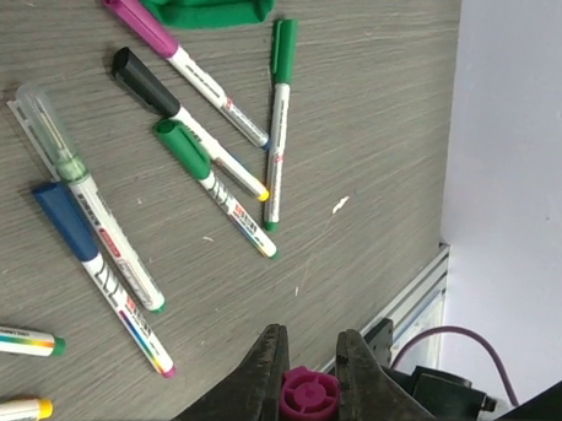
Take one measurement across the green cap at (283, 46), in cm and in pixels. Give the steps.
Physical span: about 4.0 cm
Edge pixels: (280, 83), (287, 19)
Span in the image = sqrt((287 - 280)^2 + (83 - 19)^2) = 64 px
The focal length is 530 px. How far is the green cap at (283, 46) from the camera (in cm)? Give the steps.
Depth = focal length * physical span / span in the image = 530 * 4.0 / 64 = 33.1 cm
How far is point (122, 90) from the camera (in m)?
0.26
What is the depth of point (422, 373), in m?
0.51
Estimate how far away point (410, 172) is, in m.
0.60
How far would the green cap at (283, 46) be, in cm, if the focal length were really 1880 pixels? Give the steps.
Depth = focal length * physical span / span in the image = 1880 * 4.0 / 64 = 117.5 cm
